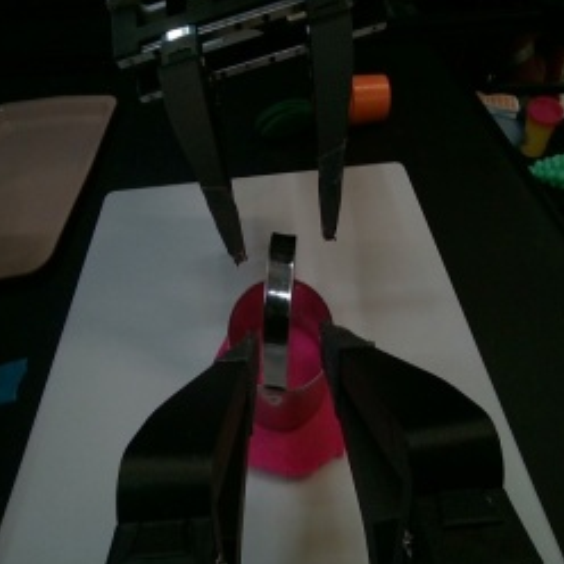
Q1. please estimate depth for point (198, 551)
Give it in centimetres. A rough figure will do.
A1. about 7 cm

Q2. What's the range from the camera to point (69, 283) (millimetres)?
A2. about 264 mm

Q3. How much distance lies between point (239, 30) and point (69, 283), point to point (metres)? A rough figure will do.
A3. about 0.19 m

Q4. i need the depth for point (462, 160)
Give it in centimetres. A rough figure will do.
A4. about 32 cm

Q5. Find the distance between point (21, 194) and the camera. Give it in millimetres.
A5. about 323 mm

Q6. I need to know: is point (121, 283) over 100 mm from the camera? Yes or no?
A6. yes

